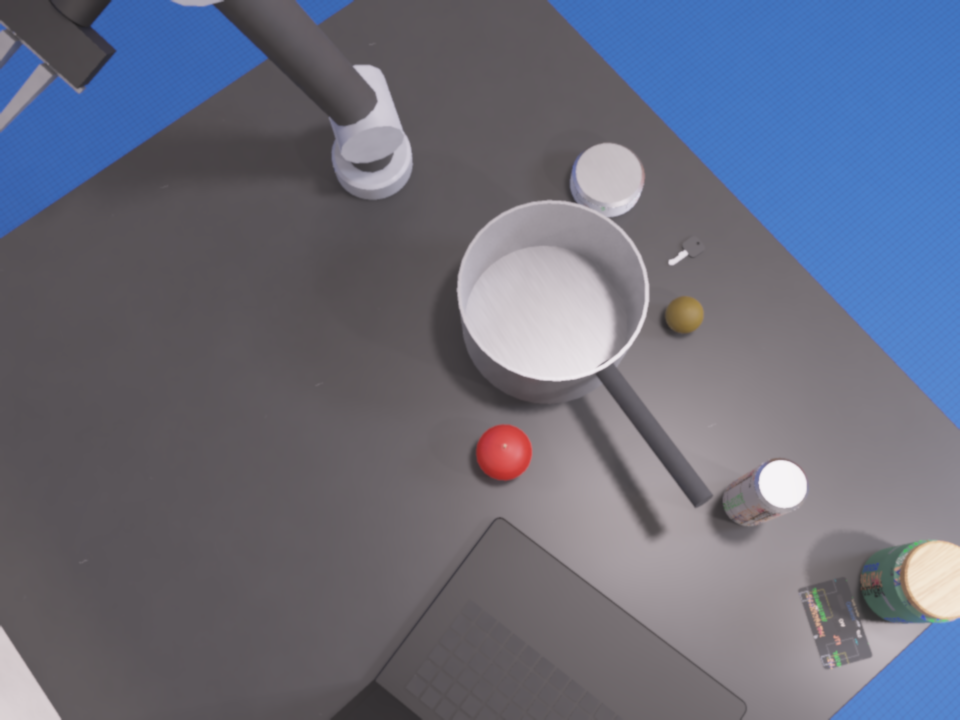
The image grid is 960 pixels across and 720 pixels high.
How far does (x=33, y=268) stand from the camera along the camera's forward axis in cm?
113.9

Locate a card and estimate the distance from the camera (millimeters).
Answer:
[835,623], 1028 millimeters

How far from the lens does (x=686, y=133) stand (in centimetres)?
222.4

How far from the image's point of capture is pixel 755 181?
7.187ft

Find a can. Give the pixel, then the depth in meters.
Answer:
(607, 178), 1.133 meters

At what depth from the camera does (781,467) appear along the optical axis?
94.0 cm

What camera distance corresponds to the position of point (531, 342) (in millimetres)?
1110

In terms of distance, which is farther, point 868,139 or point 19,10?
point 868,139

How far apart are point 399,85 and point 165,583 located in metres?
0.652

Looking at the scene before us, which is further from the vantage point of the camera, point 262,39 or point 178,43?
point 178,43

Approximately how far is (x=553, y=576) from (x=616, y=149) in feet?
1.641

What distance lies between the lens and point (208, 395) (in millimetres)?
1097

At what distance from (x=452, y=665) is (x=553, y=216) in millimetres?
493

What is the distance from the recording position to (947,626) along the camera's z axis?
1924 mm

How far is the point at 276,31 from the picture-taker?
84.2 cm

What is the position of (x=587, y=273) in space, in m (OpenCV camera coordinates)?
(0.126, -0.101, 1.134)

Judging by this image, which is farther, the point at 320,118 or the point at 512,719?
the point at 320,118

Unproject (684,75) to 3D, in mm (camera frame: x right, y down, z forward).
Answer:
(479, -667, 2265)

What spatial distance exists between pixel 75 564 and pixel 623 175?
2.470 feet
